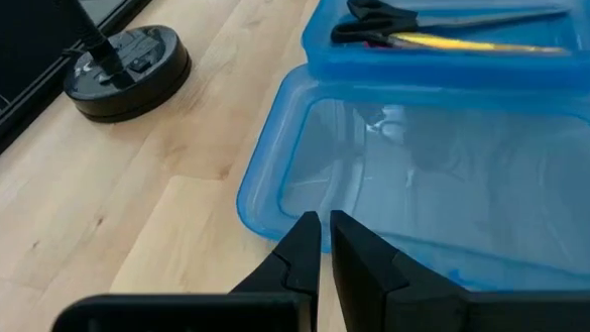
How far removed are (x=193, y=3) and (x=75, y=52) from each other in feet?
0.549

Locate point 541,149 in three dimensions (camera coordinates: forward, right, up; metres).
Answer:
(0.204, 0.153, 0.010)

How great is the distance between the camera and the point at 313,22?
11.36 inches

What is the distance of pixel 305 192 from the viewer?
0.724ft

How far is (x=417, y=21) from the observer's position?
11.87 inches

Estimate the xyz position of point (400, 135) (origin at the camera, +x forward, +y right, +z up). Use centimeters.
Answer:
(23.2, 7.5, 2.1)

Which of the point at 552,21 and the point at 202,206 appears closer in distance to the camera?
the point at 202,206

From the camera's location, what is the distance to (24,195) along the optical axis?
278 mm

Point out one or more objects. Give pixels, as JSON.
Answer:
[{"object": "yellow pencil", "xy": [479, 45]}]

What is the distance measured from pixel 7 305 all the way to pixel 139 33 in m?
0.281

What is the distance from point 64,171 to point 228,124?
15.6 centimetres

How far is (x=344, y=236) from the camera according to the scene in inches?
3.38

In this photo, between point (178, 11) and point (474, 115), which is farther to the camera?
point (178, 11)

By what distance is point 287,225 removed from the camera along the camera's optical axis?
0.208 meters

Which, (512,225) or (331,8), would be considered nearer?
(512,225)

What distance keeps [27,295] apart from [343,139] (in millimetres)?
242

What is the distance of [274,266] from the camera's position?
0.068m

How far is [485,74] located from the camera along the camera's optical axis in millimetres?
216
